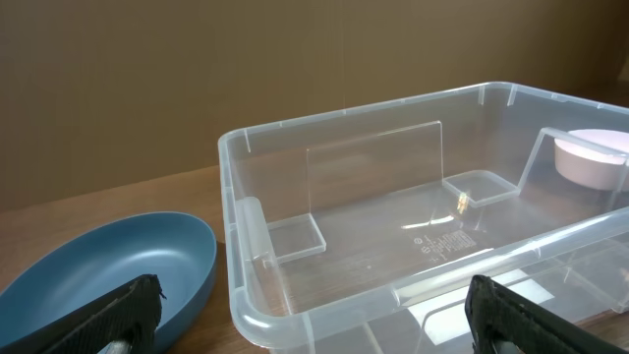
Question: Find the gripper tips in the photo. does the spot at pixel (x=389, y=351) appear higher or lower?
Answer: lower

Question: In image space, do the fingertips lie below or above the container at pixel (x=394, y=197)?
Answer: below

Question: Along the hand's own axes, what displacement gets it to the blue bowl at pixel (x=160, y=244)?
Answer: 0.190m left, 0.172m down and 0.242m forward

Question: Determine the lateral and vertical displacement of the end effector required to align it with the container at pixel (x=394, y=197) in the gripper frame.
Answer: 0.111m right and 0.151m down

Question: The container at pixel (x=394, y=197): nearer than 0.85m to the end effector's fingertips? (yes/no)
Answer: yes

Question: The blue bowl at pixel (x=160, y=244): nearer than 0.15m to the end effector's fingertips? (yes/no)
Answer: no

